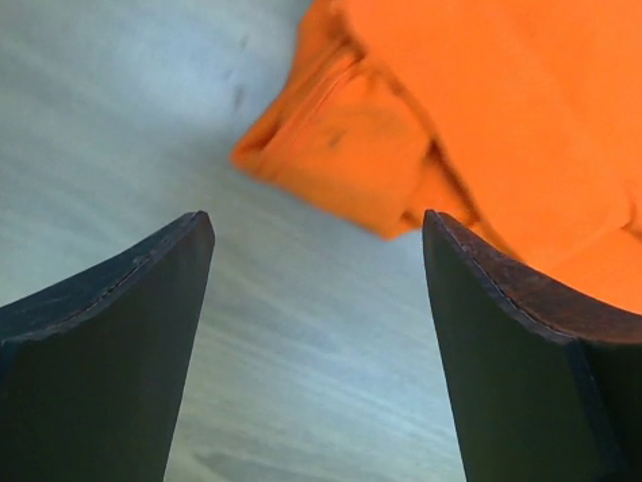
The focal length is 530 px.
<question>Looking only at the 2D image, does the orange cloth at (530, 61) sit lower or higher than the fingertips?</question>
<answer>higher</answer>
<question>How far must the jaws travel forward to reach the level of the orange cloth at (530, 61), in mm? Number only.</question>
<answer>120</answer>
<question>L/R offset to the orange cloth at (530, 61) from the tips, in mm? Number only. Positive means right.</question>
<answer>101</answer>
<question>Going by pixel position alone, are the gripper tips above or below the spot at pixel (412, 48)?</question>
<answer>below</answer>
